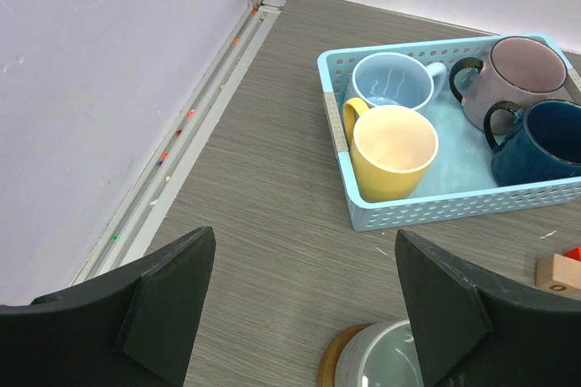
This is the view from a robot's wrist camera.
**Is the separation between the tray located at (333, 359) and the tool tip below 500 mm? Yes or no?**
Yes

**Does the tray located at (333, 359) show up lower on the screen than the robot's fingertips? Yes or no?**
Yes

